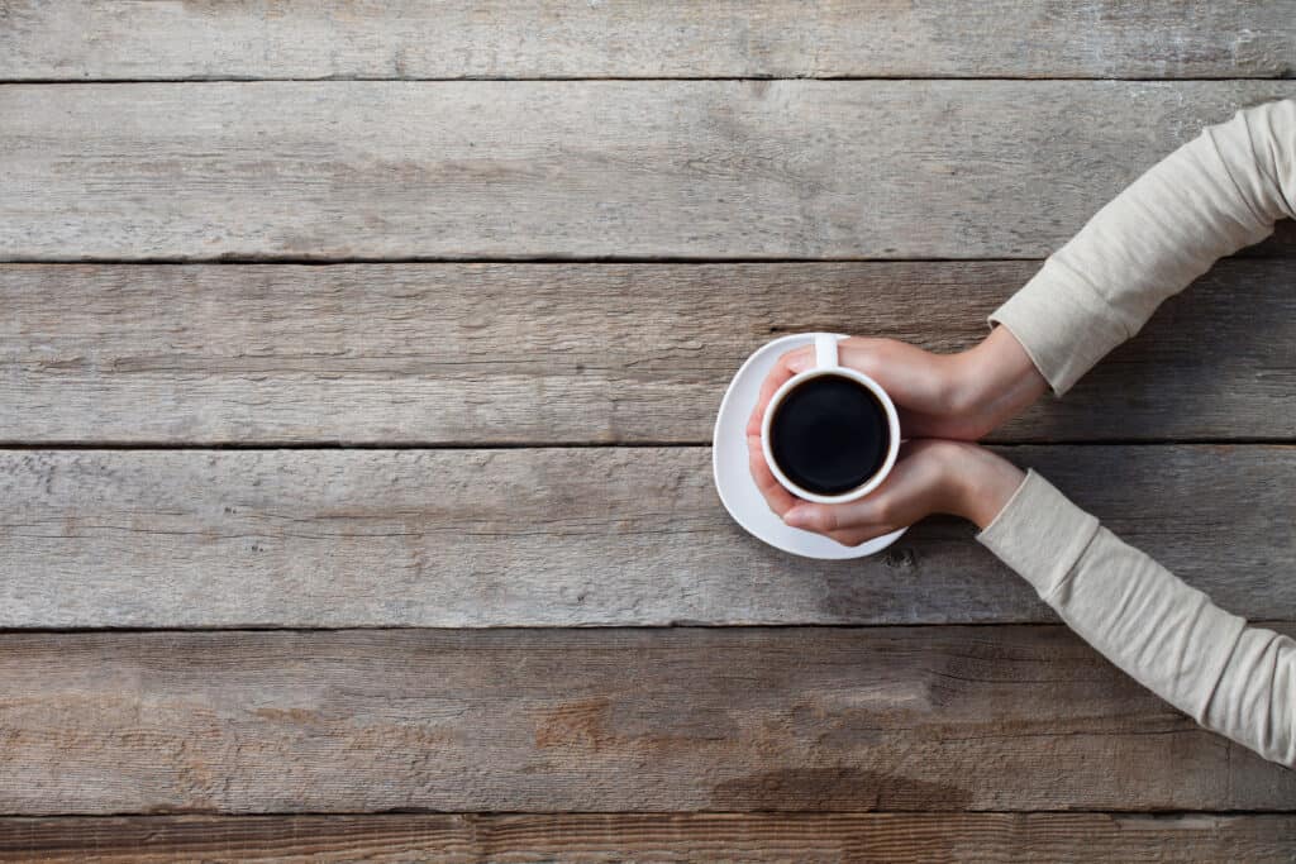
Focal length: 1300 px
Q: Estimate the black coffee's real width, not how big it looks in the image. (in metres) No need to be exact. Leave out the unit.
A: 0.07
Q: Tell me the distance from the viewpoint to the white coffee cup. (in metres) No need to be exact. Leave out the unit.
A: 0.79
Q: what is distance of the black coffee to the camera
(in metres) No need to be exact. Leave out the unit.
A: 0.79
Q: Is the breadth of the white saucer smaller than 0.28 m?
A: yep
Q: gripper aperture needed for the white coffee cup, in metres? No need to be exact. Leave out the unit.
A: 0.08
